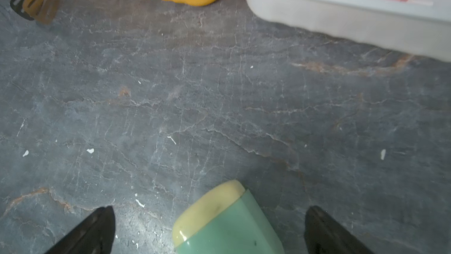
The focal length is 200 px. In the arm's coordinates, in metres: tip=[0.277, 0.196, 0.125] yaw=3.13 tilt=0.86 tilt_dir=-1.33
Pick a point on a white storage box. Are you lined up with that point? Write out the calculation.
White storage box: at (426, 29)
Where the gripper would land if lowered vertically: (224, 209)
Error right in the picture ≈ 0.152 m
Error up in the picture ≈ 0.115 m
Picture right, in the arm's axes = (cos(yaw), sin(yaw)) = (cos(3.13), sin(3.13)) = (-1.000, 0.012)
Picture up, in the arm's axes = (-sin(yaw), cos(yaw)) = (-0.012, -1.000)
Move = error right × picture right + error up × picture up = 0.152 × (-1.000, 0.012) + 0.115 × (-0.012, -1.000) = (-0.153, -0.113) m
New position = tip + move = (0.277, 0.196) + (-0.153, -0.113) = (0.124, 0.083) m
Length of the move = √((-0.153)² + (-0.113)²) = 0.190 m
Lined up (within 0.02 m)? 0.190 ≥ 0.02, so no
